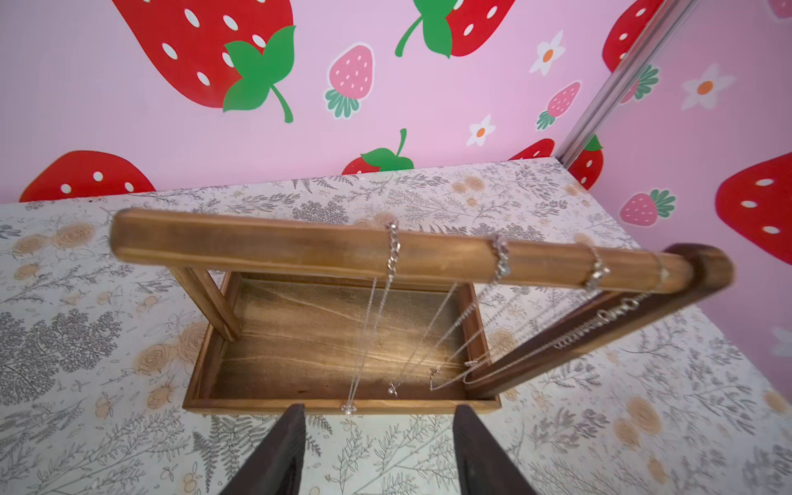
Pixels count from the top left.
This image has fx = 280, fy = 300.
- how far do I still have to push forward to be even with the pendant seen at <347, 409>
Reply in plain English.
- Roughly 0.122 m ahead of the tips.
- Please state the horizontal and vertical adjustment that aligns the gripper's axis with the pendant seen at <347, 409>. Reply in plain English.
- Shift 0.039 m to the left and 0.167 m down.
